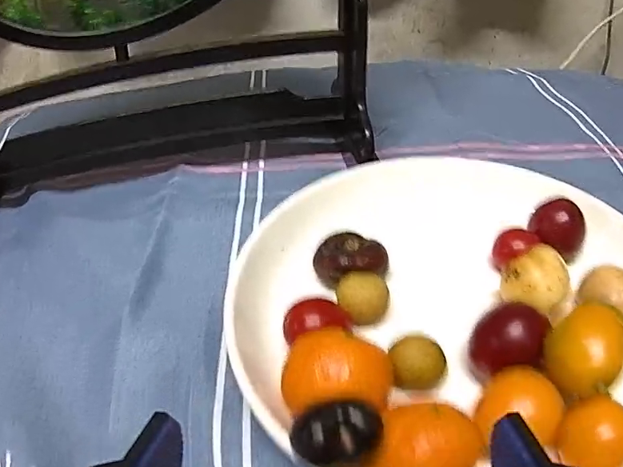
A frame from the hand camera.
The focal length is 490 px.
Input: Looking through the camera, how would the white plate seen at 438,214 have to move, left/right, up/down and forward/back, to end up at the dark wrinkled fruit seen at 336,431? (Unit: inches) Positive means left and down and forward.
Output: 2.6, 3.7, -6.2
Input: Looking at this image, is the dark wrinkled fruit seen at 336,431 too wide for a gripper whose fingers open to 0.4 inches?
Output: Yes.
